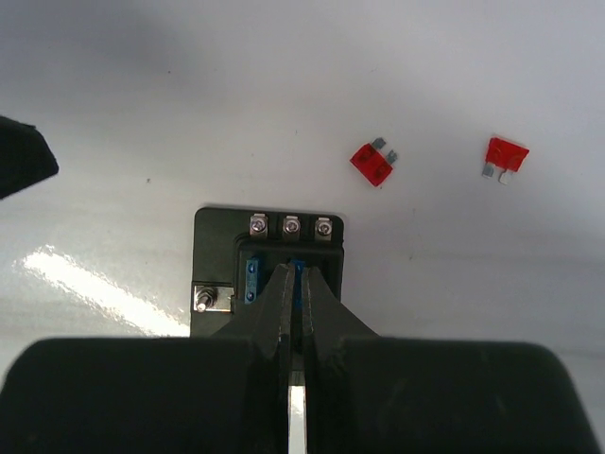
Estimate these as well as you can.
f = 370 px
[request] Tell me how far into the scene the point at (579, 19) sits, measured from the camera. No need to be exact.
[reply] 7 inches.
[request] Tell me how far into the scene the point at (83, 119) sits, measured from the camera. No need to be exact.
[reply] 7 inches.
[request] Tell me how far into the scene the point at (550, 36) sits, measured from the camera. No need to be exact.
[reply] 7 inches.
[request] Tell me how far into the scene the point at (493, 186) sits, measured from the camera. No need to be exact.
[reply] 7 inches.
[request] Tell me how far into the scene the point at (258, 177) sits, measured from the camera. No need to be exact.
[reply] 7 inches.
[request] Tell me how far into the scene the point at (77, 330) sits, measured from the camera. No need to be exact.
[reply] 7 inches.
